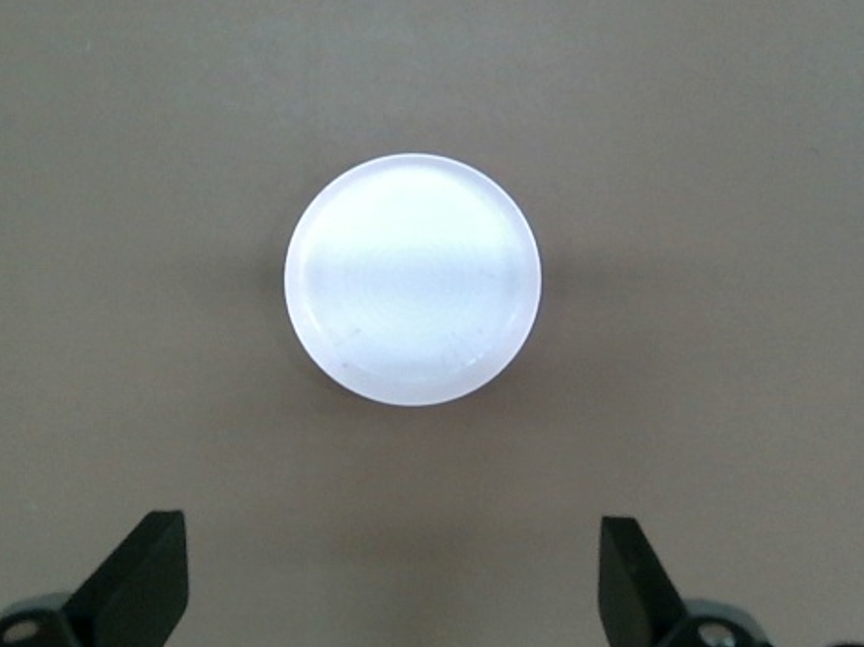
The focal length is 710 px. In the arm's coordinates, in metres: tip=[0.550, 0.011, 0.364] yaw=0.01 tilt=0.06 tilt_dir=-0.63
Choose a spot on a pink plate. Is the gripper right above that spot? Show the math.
Pink plate: at (412, 279)
Going straight down, the gripper lands at: (403, 283)
Gap right in the image ≈ 0.007 m
Gap up in the image ≈ 0.003 m
Image right, in the arm's axes = (cos(yaw), sin(yaw)) = (cos(0.01), sin(0.01)) = (1.000, 0.010)
Image up, in the arm's axes = (-sin(yaw), cos(yaw)) = (-0.010, 1.000)
Move = gap right × image right + gap up × image up = 0.007 × (1.000, 0.010) + 0.003 × (-0.010, 1.000) = (0.007, 0.003) m
Goal = tip + move = (0.550, 0.011) + (0.007, 0.003) = (0.557, 0.014) m
Length of the move = √(0.007² + 0.003²) = 0.008 m
Lined up (within 0.02 m)? 0.008 < 0.02, so yes
